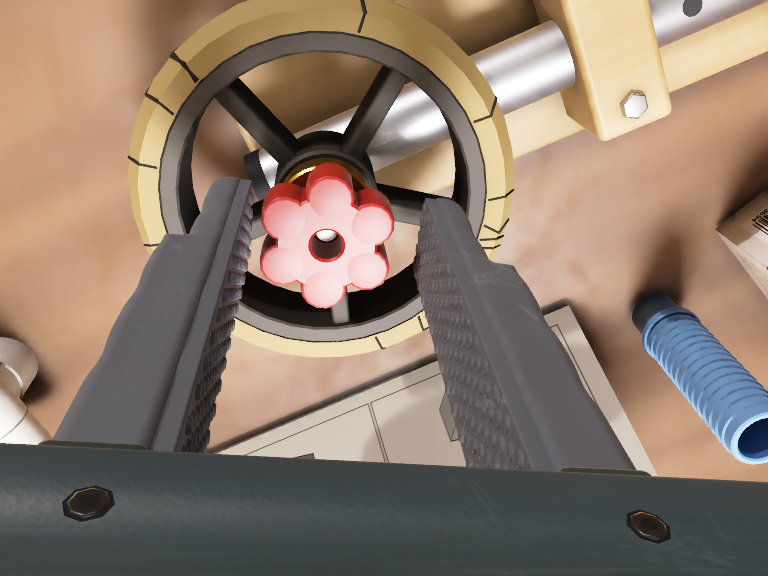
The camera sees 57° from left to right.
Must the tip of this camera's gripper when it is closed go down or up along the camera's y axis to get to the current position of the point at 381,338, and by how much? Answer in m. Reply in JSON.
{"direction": "down", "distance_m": 0.036}

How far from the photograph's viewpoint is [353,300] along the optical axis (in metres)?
0.260

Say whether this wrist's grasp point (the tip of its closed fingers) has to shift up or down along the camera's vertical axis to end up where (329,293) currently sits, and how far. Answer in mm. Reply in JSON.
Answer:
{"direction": "down", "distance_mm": 20}

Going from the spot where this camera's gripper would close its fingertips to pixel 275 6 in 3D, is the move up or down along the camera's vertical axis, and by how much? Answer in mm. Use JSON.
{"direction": "up", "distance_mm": 62}

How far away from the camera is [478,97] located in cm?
21.2

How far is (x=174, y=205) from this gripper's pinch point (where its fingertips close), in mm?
54

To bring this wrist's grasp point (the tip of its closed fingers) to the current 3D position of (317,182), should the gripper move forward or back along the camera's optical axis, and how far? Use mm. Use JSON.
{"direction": "back", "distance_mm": 23}

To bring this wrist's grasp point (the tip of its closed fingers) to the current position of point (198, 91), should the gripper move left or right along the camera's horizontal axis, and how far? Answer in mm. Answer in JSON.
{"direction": "left", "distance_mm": 40}

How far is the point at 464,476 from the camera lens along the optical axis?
80 millimetres

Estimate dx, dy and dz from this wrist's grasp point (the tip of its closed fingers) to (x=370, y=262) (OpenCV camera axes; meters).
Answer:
(0.010, 0.011, -0.011)

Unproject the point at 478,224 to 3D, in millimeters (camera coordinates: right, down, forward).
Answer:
(31, -21, 231)

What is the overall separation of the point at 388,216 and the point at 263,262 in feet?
0.121

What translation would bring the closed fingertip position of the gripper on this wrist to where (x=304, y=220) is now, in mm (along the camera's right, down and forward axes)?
(-7, 0, -18)

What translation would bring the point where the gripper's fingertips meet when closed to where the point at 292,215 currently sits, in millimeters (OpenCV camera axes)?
(-10, -1, -19)

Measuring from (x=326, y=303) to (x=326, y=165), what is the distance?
39mm

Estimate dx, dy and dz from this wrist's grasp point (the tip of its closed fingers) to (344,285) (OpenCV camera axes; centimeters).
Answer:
(0.3, 1.7, -0.8)

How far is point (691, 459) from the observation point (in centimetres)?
40.1

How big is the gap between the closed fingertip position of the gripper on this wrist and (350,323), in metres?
0.049

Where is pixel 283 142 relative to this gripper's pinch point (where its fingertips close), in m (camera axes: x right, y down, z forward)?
(-0.017, -0.027, 0.010)

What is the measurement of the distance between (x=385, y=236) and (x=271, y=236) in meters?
0.031
